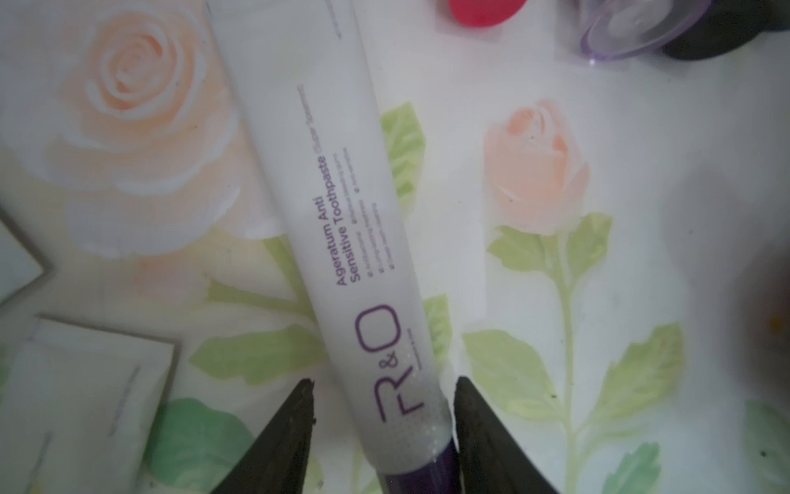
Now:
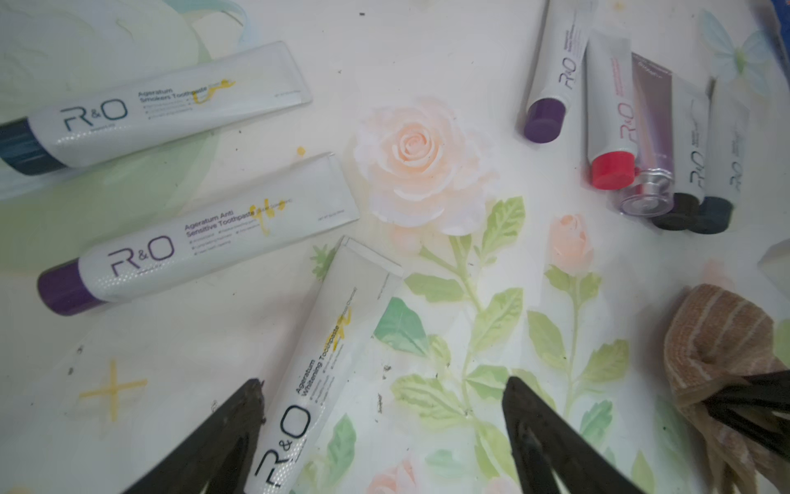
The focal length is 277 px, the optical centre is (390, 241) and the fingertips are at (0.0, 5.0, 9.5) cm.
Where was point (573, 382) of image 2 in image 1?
[576, 433]
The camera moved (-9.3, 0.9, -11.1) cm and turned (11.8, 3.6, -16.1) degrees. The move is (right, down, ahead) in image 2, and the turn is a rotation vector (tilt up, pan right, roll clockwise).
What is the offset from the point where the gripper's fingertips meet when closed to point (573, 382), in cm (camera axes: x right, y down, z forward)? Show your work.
Match in image 1: (576, 433)
Lens distortion: small
With the camera's turn undone = (576, 433) rotated by (-11.8, -3.6, 16.1) degrees = (509, 577)
Parallax in y = 577 − 382 = 195 px
Pixels from centre = 577 − 241 = 336 px
Depth = (focal length × move down − pixels from centre × move ahead) ÷ parallax = (277 × 0.9 − 336 × (-11.1)) ÷ 195 = (249.3 − (-3729.6)) ÷ 195 = 3978.9 ÷ 195 = 20.4 cm
Right of the camera ≈ 13.6 cm
Down from the camera ≈ 9.7 cm
From the fingertips = (right, down, depth) − fingertips = (13.6, 9.7, 20.4) − (0.0, 5.0, 9.5) = (13.6, 4.7, 10.9) cm
Between the fingers? no
